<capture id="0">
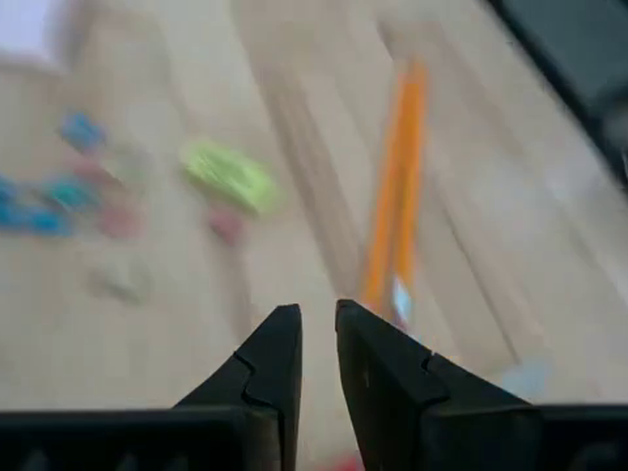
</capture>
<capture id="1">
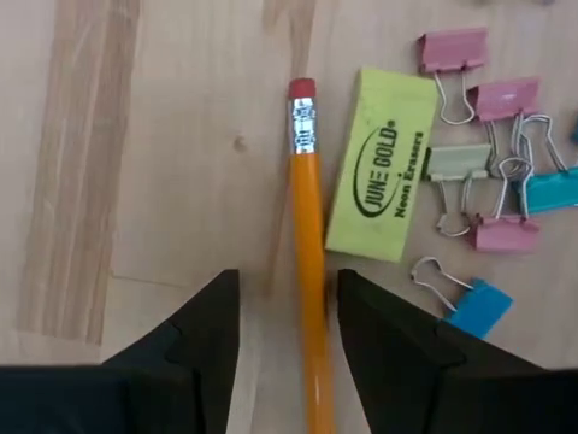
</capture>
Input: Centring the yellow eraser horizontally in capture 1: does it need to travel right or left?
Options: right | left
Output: left
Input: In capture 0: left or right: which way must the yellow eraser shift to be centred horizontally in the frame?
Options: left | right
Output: right
